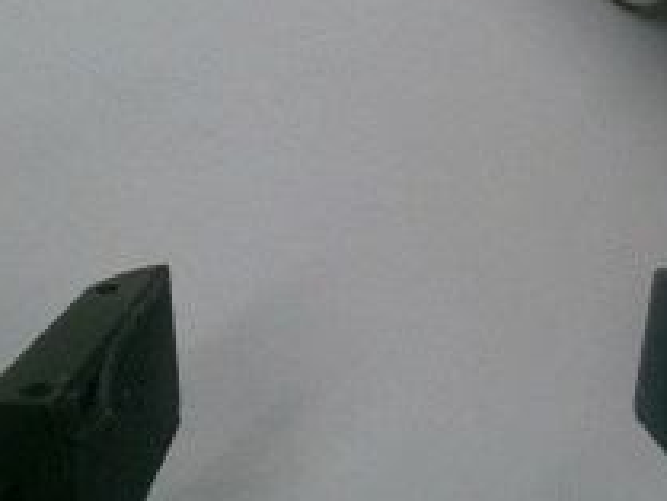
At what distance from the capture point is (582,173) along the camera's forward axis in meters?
0.260

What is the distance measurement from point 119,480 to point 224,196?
12.7 cm

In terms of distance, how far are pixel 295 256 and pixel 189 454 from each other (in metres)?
0.064

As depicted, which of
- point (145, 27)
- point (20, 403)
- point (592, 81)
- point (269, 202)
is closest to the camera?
point (20, 403)

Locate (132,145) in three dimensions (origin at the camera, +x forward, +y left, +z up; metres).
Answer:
(0.196, 0.056, 0.029)

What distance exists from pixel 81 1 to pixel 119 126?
0.169 feet

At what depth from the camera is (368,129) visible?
233mm

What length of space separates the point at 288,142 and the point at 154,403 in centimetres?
13.7

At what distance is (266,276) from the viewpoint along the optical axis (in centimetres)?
18.6

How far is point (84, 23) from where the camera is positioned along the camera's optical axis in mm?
216

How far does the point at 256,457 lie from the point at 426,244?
0.288ft

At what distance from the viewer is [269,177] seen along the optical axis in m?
0.206

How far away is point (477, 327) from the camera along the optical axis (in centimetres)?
20.1

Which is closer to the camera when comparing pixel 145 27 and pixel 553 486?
pixel 553 486

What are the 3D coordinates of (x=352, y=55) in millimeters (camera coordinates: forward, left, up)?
(252, -7, 69)

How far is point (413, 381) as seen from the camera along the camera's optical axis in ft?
0.599

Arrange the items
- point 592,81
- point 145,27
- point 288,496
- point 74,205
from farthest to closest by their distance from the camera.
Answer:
1. point 592,81
2. point 145,27
3. point 74,205
4. point 288,496

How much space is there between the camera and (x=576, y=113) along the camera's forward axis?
281 mm

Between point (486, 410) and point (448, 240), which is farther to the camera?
point (448, 240)

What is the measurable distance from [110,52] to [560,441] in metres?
0.173

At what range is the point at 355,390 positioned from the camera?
175 mm

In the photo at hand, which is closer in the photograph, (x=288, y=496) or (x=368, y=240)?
(x=288, y=496)

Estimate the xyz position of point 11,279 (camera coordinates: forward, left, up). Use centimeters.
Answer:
(16.1, 7.5, -0.7)
